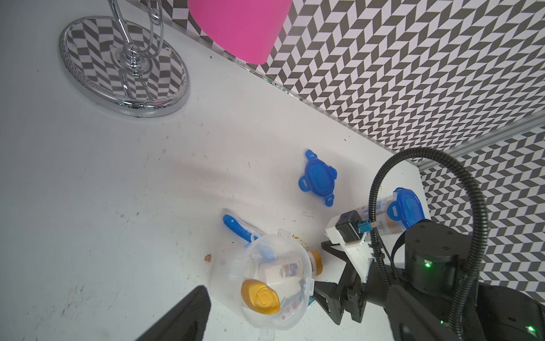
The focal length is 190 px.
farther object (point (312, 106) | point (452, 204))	point (452, 204)
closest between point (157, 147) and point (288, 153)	point (157, 147)
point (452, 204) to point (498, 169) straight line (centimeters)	17.2
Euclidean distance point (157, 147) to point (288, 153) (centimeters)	24.8
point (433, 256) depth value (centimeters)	19.6
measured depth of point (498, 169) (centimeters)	65.2
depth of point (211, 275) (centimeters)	27.6
